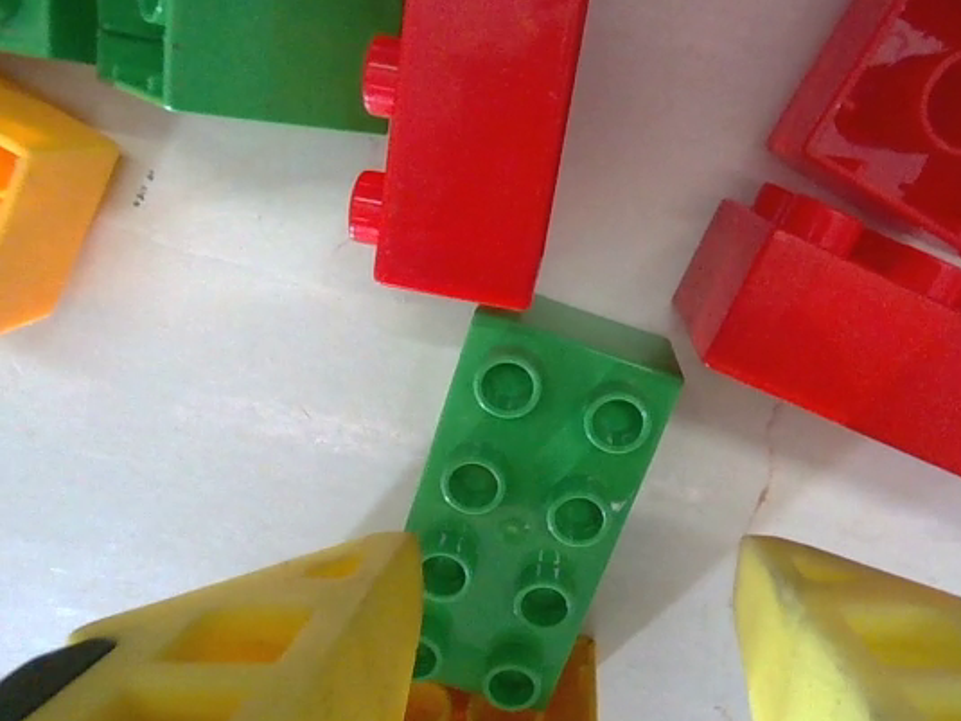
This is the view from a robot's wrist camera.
Physically, the green brick @ [539, 497] is about 6.4cm in length.
In this image, the depth of the green brick @ [539, 497] is roughly 10.5cm.
The breadth of the green brick @ [539, 497] is about 3.1cm.
